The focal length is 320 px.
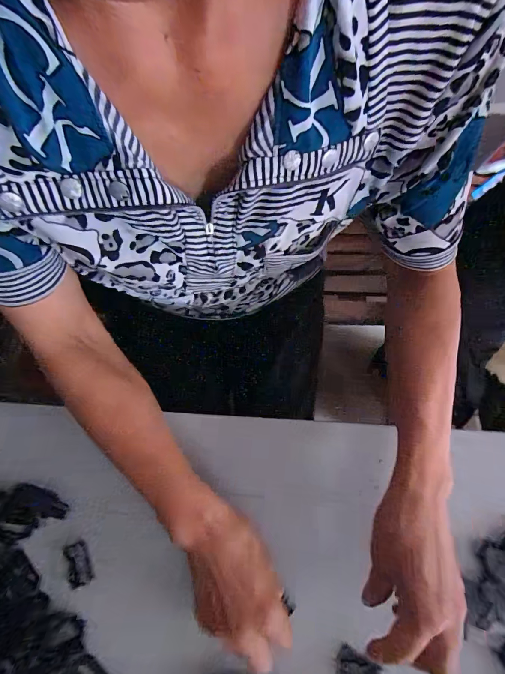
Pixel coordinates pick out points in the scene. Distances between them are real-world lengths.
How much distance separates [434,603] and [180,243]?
1.042 ft

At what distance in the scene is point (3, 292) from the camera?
235 mm

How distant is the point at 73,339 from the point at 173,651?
305 mm

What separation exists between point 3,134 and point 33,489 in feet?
1.09

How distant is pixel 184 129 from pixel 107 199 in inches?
2.40

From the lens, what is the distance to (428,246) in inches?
11.14

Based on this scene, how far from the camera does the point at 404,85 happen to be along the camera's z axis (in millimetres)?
184

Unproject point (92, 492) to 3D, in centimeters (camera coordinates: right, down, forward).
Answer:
(-16.5, 16.0, 33.6)

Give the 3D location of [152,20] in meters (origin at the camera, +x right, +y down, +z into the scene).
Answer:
(-0.045, -0.142, 0.145)

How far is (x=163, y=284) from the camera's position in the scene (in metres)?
0.28

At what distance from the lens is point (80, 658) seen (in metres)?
0.30

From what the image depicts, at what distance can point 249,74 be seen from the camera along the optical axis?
0.544 ft

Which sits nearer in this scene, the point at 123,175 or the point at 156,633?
the point at 123,175

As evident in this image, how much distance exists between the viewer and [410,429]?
279 mm

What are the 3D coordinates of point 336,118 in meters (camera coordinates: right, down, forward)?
(0.048, -0.126, 0.184)

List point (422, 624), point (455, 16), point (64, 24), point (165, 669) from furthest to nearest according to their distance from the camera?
point (165, 669), point (422, 624), point (455, 16), point (64, 24)

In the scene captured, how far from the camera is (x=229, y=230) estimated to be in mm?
253

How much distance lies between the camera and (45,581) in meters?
0.32

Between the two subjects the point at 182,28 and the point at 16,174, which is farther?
the point at 16,174

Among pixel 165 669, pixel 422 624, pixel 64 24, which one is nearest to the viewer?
pixel 64 24

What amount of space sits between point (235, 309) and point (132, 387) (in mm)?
181

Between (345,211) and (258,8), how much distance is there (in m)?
0.15

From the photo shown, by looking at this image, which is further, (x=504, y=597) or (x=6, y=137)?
(x=504, y=597)
